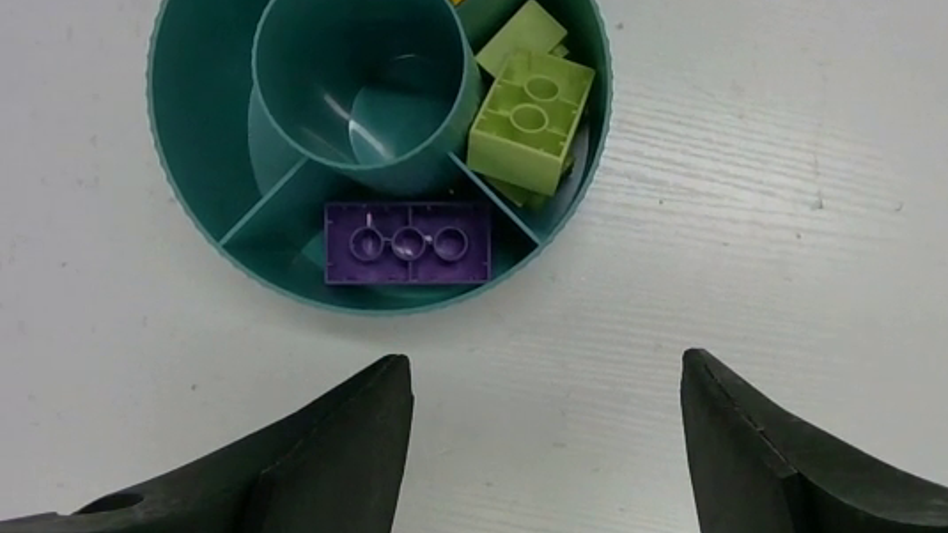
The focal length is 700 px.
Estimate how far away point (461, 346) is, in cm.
31.7
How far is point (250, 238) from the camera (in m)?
0.231
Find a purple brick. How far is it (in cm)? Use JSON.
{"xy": [380, 243], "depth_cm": 26.6}
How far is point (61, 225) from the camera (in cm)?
31.1
